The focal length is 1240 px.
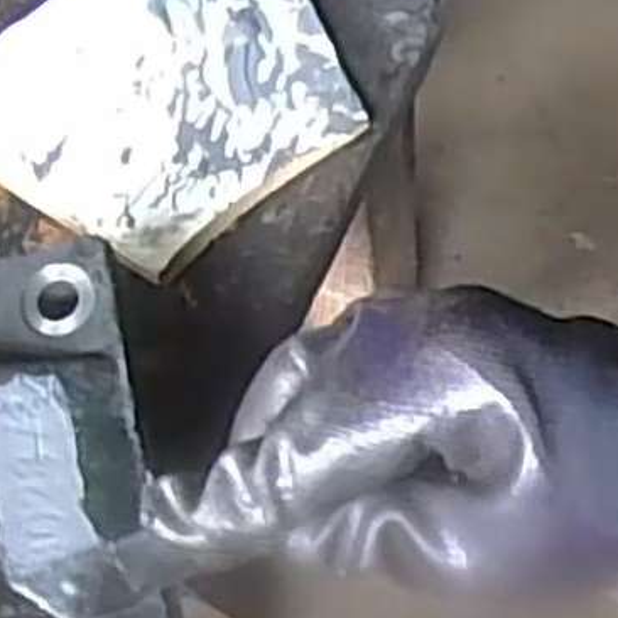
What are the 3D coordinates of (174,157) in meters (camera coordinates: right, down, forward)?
(-0.050, -0.056, 0.460)

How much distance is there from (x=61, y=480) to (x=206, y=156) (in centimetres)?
18.0

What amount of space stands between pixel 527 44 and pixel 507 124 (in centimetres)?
7.6

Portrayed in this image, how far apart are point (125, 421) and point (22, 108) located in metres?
0.200

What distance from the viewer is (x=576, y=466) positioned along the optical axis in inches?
10.70

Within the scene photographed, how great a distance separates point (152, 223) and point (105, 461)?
0.144m

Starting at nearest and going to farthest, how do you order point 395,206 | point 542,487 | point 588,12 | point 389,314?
point 542,487, point 389,314, point 395,206, point 588,12

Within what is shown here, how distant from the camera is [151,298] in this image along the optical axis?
1.411 feet

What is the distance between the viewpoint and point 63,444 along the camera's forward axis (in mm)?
317

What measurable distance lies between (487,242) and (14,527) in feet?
1.810

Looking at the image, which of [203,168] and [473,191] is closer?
[203,168]

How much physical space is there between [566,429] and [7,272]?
6.34 inches

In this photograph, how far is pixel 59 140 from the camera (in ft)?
1.528

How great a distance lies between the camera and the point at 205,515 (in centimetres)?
29.8

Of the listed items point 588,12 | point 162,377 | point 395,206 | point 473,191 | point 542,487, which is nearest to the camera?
point 542,487

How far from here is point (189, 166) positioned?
0.458 metres

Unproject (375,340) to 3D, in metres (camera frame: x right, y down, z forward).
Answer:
(0.016, 0.007, 0.292)

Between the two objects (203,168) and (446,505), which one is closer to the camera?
(446,505)

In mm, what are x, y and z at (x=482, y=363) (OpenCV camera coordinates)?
(38, 12, 276)

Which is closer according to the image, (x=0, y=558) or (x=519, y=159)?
(x=0, y=558)

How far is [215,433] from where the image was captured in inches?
16.41

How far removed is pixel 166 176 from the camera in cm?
45.6

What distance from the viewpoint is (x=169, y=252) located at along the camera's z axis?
43.9 cm
